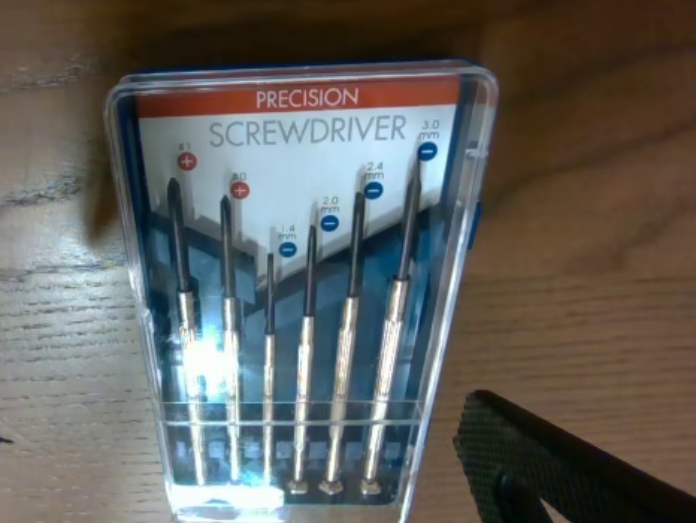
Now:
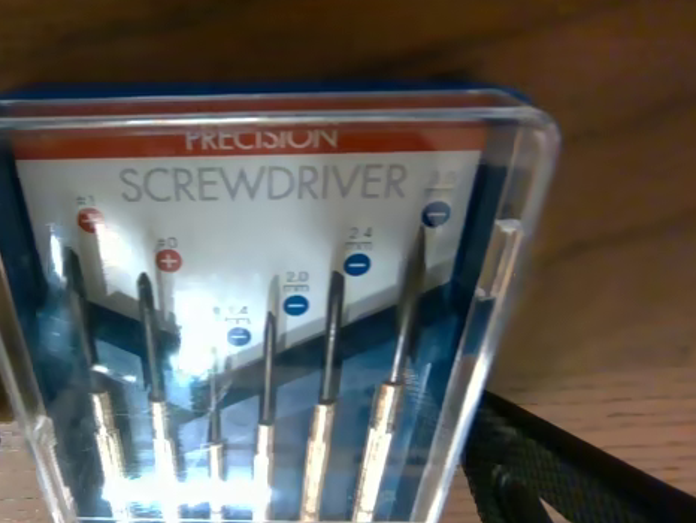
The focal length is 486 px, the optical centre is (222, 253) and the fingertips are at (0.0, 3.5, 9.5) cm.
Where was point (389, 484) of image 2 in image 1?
[400, 369]
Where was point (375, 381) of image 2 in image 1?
[388, 280]
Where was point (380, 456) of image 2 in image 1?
[393, 343]
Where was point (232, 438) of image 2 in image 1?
[282, 330]
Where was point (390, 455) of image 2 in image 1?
[401, 342]
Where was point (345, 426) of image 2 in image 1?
[366, 320]
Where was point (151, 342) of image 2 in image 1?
[227, 252]
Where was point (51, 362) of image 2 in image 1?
[157, 267]
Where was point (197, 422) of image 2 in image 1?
[258, 314]
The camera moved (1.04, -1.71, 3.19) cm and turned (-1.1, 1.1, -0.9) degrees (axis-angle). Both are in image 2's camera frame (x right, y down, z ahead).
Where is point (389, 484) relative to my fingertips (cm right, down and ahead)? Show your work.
Match in image 1: (400, 369)
Lens distortion: small
Corrected for the turn = (400, 369) rotated by (1.1, -1.1, 0.9) degrees = (387, 361)
Disparity in y = 361 - 484 = -123 px
Pixels from centre = 361 - 253 = 108 px
Depth = (focal length × move down - pixels from centre × move ahead) / disparity = (486 × (-1.71) - 108 × 3.19) / (-123) = (-831.06 - 344.52) / (-123) = -1175.58 / (-123) = 9.6 cm
Right of the camera = (x - centre x) × depth / focal length = (389 - 222) × 9.6 / 486 = 3.3 cm
Down from the camera = (y - centre y) × depth / focal length = (484 - 253) × 9.6 / 486 = 4.6 cm
Offset = (right, down, depth) - fingertips = (3.3, 4.6, 9.6) - (0.0, 3.5, 9.5) = (3.3, 1.1, 0.1) cm
Between the fingers? maybe
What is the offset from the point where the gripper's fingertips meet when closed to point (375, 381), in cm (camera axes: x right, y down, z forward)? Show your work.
Match in image 1: (388, 280)
Lens distortion: small
Corrected for the turn = (388, 280) rotated by (1.1, -1.1, 0.9) degrees = (377, 273)
Disparity in y = 273 - 381 = -108 px
Pixels from centre = 273 - 253 = 20 px
Depth = (focal length × move down - pixels from centre × move ahead) / disparity = (486 × (-1.71) - 20 × 3.19) / (-108) = (-831.06 - 63.8) / (-108) = -894.86 / (-108) = 8.3 cm
Right of the camera = (x - centre x) × depth / focal length = (375 - 222) × 8.3 / 486 = 2.6 cm
Down from the camera = (y - centre y) × depth / focal length = (381 - 253) × 8.3 / 486 = 2.2 cm
Offset = (right, down, depth) - fingertips = (2.6, 2.2, 8.3) - (0.0, 3.5, 9.5) = (2.6, -1.3, -1.2) cm
Between the fingers? maybe
